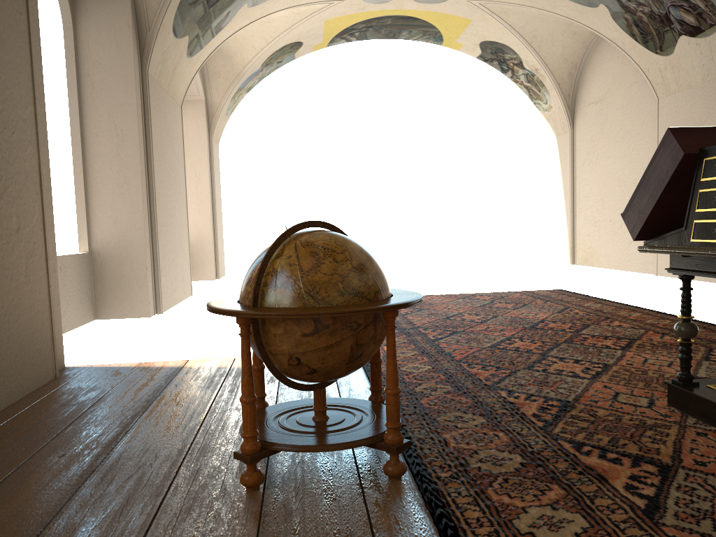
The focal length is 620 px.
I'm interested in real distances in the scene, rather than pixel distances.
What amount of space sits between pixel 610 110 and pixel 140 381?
15417 millimetres

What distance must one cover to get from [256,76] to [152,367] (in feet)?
47.6

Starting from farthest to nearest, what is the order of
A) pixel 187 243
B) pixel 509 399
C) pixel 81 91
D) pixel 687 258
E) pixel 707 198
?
pixel 187 243 > pixel 81 91 > pixel 509 399 > pixel 687 258 > pixel 707 198

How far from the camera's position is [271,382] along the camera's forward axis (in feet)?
18.8

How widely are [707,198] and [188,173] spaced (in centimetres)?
1609

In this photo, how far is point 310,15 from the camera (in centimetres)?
1649

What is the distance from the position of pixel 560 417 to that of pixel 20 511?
11.0 feet

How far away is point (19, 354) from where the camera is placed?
17.9ft

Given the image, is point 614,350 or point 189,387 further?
point 614,350

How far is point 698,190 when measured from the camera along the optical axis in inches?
153

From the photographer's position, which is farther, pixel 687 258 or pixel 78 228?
pixel 78 228

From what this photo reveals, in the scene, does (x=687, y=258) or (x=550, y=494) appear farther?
(x=687, y=258)

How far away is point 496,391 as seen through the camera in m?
5.02

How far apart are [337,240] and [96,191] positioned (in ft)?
26.5

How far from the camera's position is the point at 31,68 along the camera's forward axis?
595 centimetres

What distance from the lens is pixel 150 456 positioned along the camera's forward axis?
391cm

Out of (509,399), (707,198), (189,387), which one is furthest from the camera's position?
(189,387)

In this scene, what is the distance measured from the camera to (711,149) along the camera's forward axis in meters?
3.75

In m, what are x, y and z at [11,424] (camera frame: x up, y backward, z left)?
(-1.08, -4.69, 2.62)

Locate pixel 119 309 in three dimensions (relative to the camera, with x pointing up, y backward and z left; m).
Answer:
(-0.48, -10.46, 4.02)

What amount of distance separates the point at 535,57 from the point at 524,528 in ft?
58.5

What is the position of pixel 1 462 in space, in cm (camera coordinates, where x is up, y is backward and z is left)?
(-114, -389, 223)

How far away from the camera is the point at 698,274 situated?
13.4 ft
